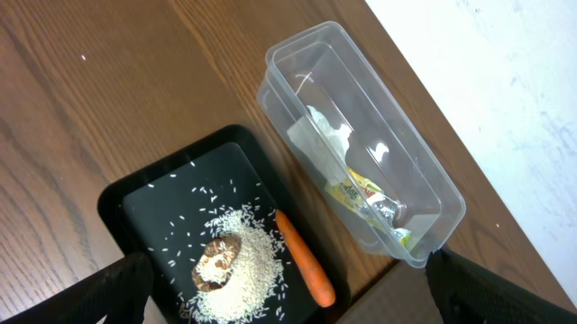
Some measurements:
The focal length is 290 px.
The gripper's vertical error to the carrot at (317,282), expressed in its own frame, is 0.22 m down.
Measured from the fingertips, the black tray at (141,206) is 0.30 m away.
The remaining forward travel before the fingers are even with the carrot at (317,282) is 0.19 m.
The left-right offset of the carrot at (317,282) with respect to the end effector is 0.03 m right.
